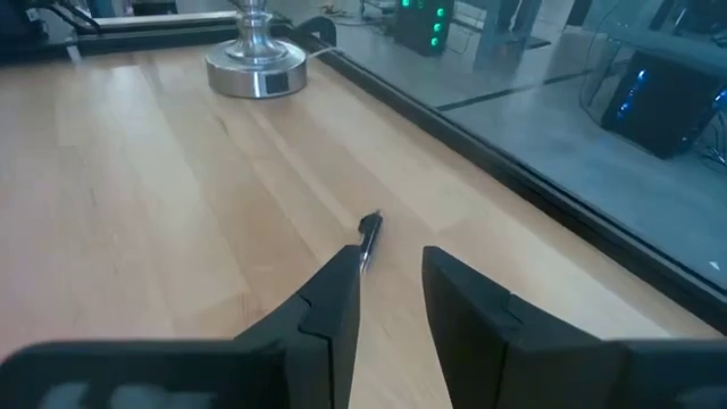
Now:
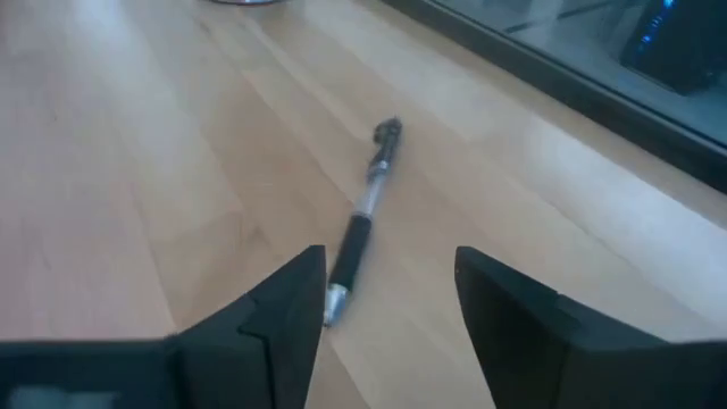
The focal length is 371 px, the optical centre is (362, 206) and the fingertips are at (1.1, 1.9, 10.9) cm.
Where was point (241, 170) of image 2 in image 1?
[248, 256]
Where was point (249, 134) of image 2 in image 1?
[255, 224]
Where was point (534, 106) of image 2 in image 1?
[495, 197]
